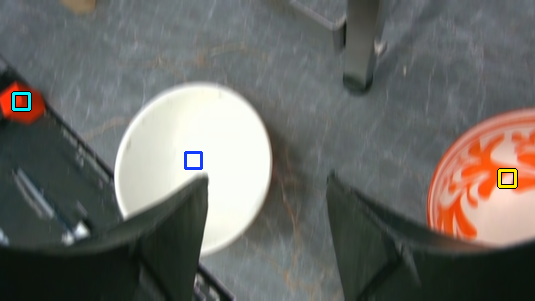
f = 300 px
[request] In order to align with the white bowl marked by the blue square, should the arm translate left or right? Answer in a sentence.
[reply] To center on the white bowl marked by the blue square, the arm must translate left.
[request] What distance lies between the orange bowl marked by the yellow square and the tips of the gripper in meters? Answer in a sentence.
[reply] The gap from the gripper tips to the orange bowl marked by the yellow square is around 0.159 meters.
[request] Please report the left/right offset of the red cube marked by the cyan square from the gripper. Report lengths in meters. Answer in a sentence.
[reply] Seen from the wrist camera, the red cube marked by the cyan square is offset from the fingertips by 0.245 meters to the left.
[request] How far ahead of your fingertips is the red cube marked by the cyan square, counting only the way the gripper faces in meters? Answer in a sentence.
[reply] Measured along the approach axis, the fingertips are short of the red cube marked by the cyan square by 0.142 meters.
